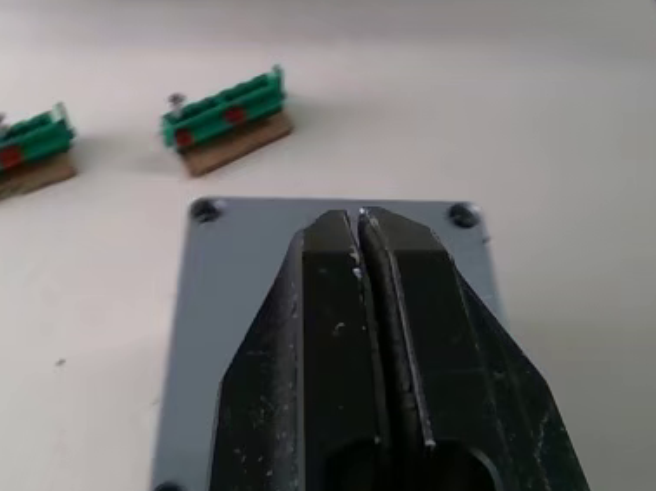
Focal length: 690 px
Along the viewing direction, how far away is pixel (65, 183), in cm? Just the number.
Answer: 23.8
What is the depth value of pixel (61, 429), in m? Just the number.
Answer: 0.190
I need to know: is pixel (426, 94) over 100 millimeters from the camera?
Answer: yep
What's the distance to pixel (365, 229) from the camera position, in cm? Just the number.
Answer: 8.5
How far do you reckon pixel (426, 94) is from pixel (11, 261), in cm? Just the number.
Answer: 16.3
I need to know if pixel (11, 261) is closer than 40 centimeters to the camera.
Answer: yep
